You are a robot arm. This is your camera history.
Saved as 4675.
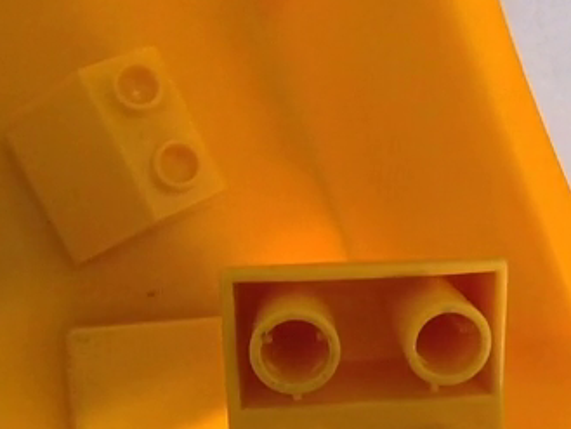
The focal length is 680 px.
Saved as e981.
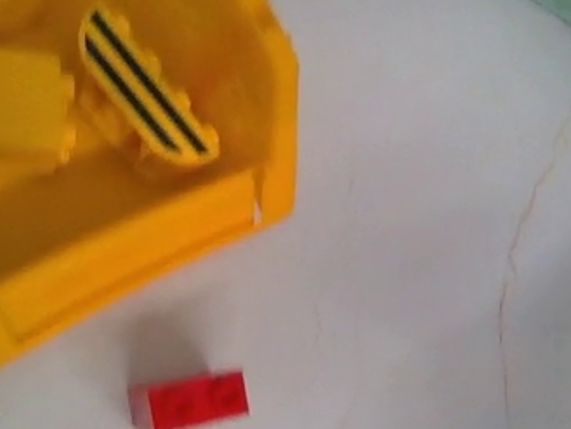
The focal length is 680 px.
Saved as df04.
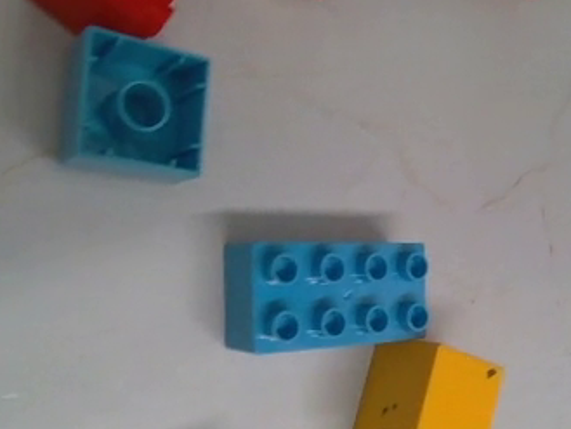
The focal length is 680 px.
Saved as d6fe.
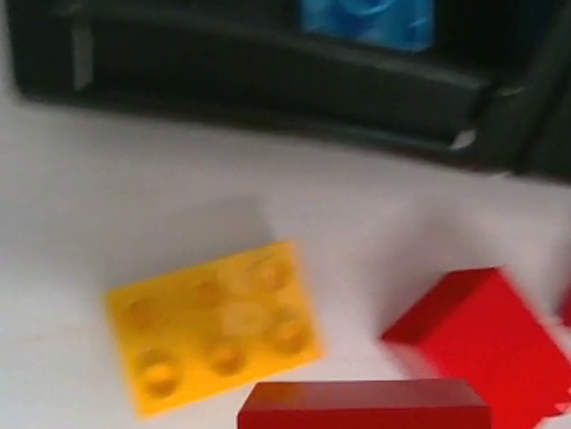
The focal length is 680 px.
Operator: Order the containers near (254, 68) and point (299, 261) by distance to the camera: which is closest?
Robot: the containers near (254, 68)
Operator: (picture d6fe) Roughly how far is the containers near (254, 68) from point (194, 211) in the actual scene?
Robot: roughly 49 mm
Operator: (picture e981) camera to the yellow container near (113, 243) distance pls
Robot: roughly 214 mm
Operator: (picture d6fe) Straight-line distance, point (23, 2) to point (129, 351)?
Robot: roughly 77 mm
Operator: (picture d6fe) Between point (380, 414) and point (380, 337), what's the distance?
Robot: roughly 115 mm
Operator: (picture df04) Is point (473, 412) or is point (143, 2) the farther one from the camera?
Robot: point (473, 412)
